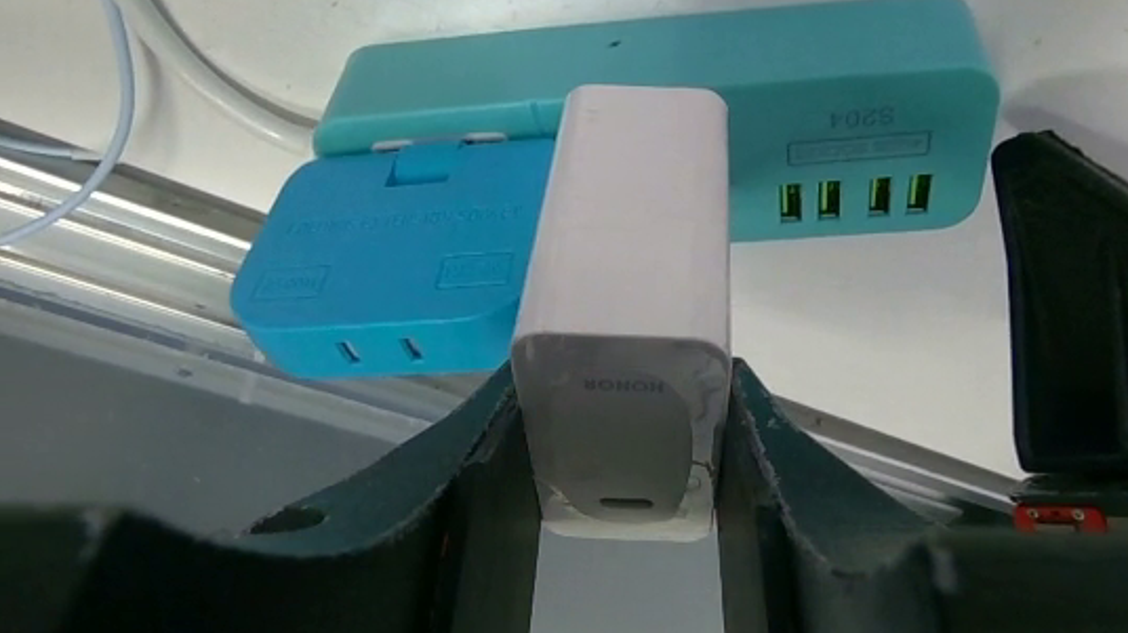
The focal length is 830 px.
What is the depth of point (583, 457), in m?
0.121
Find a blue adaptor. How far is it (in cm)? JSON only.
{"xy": [384, 268], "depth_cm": 16.1}
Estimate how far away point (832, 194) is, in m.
0.202
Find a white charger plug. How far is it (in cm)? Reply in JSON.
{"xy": [621, 350], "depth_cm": 10.8}
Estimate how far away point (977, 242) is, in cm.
25.5
